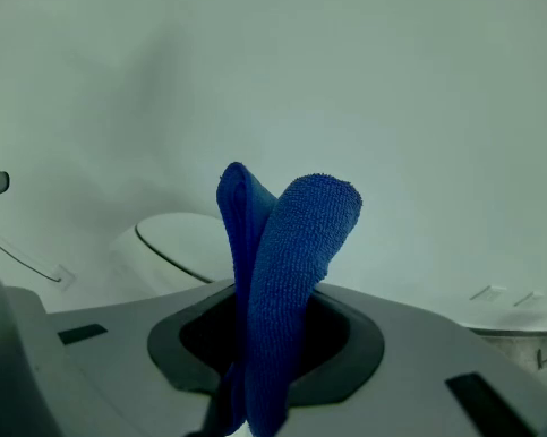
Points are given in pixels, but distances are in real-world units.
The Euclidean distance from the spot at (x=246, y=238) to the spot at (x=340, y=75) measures 30 centimeters.
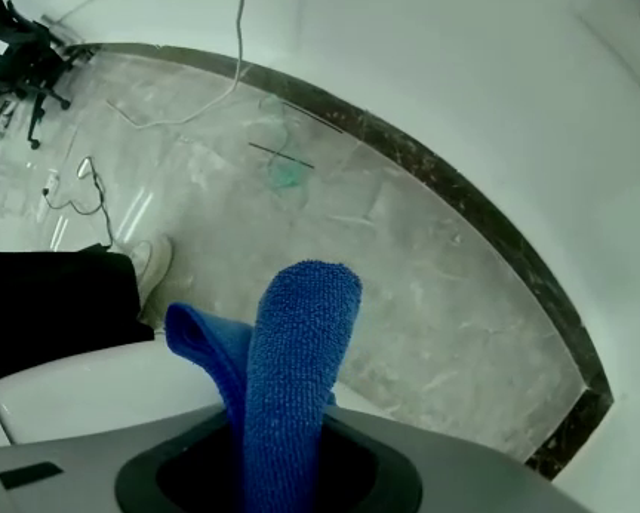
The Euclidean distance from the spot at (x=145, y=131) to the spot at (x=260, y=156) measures 42 centimeters.
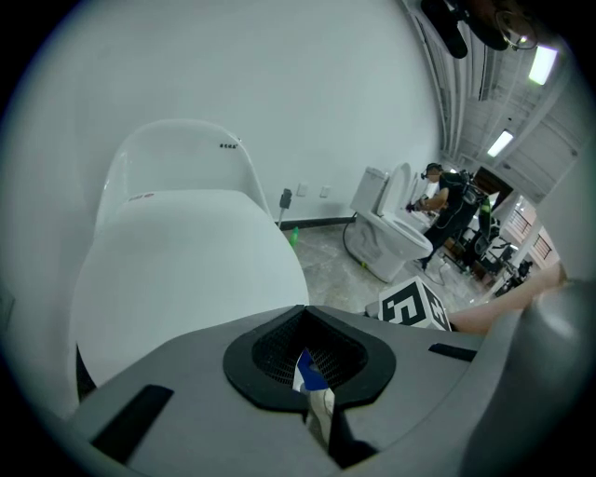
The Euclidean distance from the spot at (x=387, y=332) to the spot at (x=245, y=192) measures 44 centimeters.
